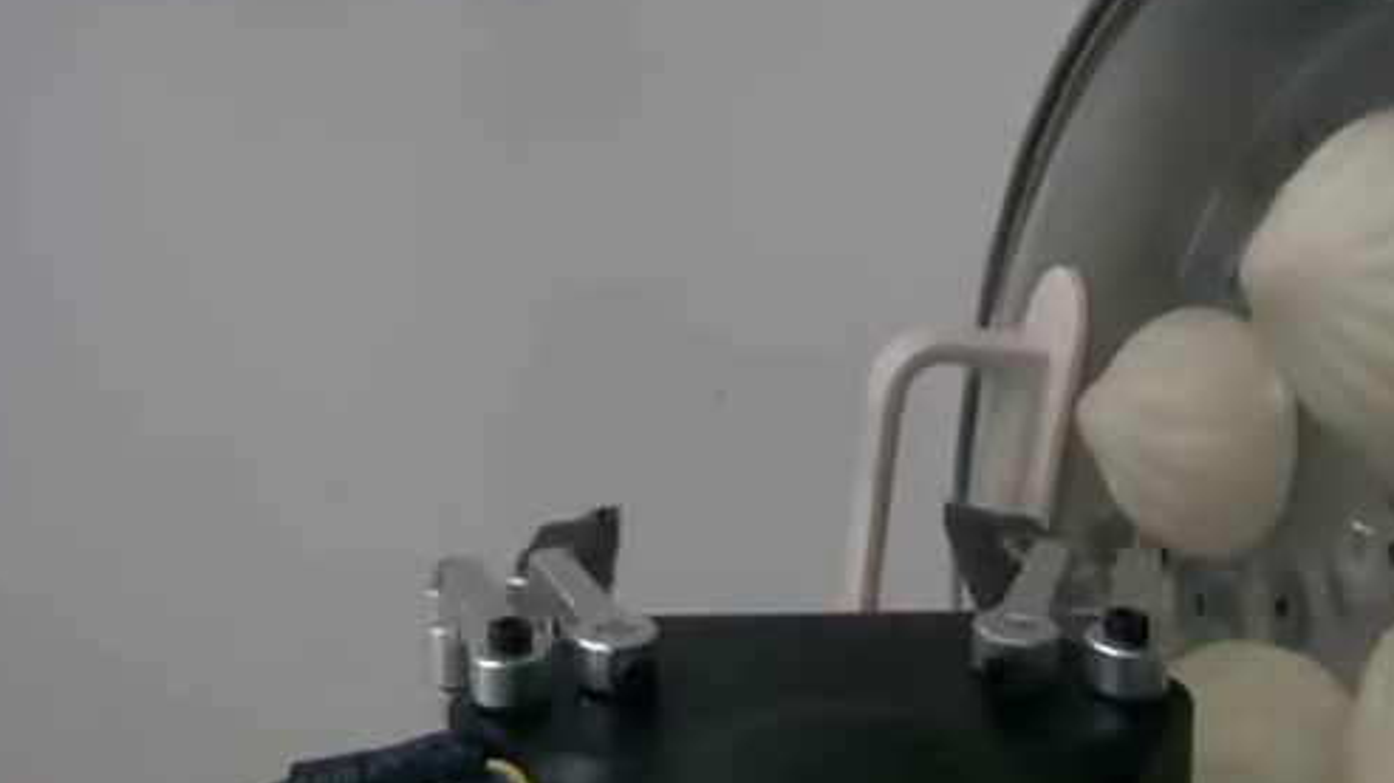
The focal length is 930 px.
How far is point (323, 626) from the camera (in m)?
0.601
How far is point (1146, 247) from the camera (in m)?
0.304
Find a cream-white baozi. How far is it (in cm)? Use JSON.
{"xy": [1189, 416], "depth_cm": 27.4}
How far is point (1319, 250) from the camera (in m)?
0.200
